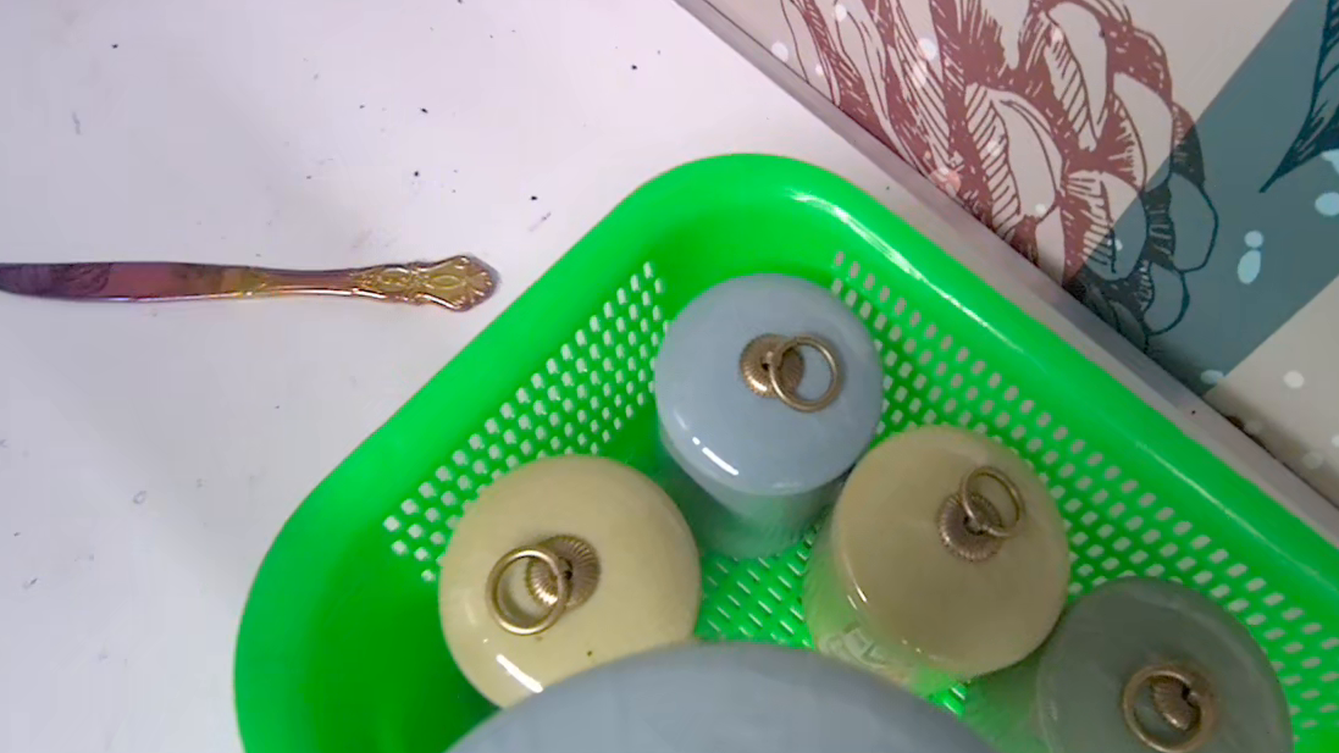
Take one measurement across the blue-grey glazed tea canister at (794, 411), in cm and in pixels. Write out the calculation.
Real size ~ 7.6 cm
Endpoints: (660, 428), (882, 401)
Apparent size = sqrt((882 - 660)**2 + (428 - 401)**2) = 224 px
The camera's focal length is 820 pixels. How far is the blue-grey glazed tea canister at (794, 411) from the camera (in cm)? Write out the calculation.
Distance from the camera = focal length * real size / apparent size = 820 * 7.6 / 224 = 27.8 cm
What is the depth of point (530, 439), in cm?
30.5
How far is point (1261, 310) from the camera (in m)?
0.393
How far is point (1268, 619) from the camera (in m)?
0.291
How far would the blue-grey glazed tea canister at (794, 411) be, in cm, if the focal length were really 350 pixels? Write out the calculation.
Distance from the camera = focal length * real size / apparent size = 350 * 7.6 / 224 = 11.9 cm
